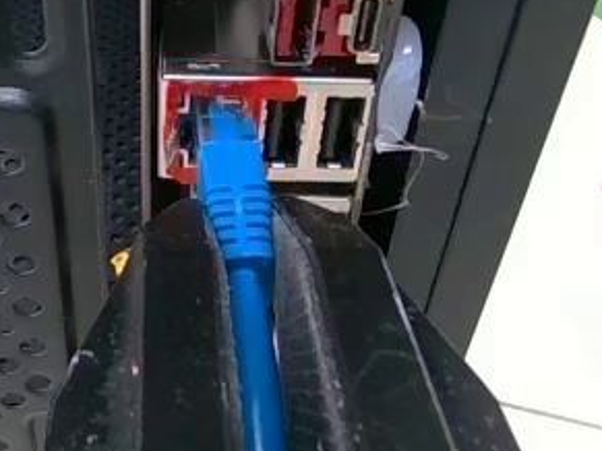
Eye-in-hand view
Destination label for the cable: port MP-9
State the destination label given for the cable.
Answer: Port MP-9
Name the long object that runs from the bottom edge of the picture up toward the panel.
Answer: It is a blue network cable with a plug on its end.
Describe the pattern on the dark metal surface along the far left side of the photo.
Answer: It is dotted with rows of small round holes.
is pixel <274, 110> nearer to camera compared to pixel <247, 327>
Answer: nope
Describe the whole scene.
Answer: A gripper with dark fingers holds a blue network cable up to the back panel of a computer. The panel has several ports, one of them marked with red around its edges. The dark metal case surrounds the panel, and a bright white area is visible on the right.
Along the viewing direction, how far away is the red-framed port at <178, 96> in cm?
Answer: 12.1
